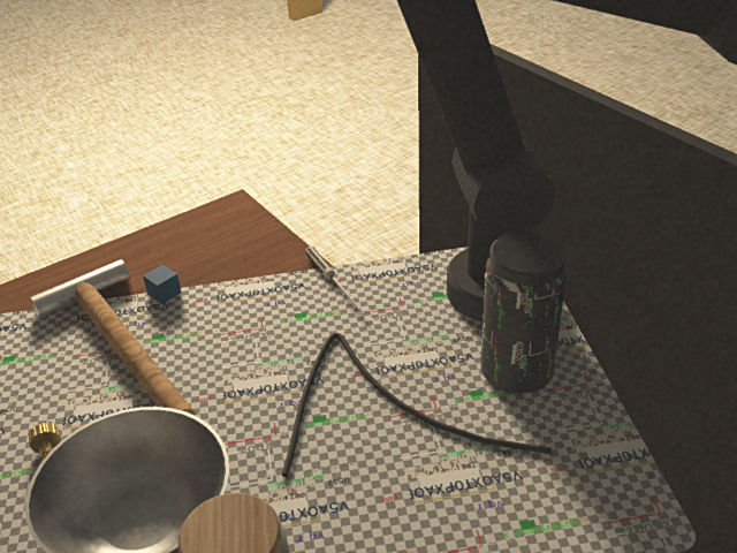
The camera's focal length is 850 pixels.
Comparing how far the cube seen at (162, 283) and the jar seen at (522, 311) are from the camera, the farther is the cube.
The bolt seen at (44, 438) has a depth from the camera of 80 centimetres.
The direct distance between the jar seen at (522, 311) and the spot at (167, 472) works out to 36 centimetres.
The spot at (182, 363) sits 90 centimetres from the camera.
